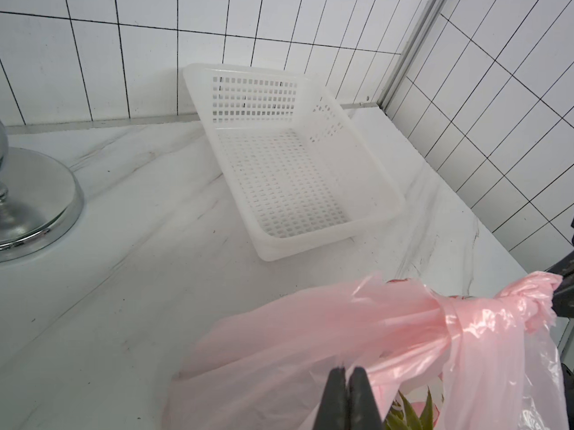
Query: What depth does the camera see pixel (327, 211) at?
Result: 538 mm
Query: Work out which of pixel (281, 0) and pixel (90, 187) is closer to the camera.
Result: pixel (90, 187)
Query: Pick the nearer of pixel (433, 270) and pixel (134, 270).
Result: pixel (134, 270)
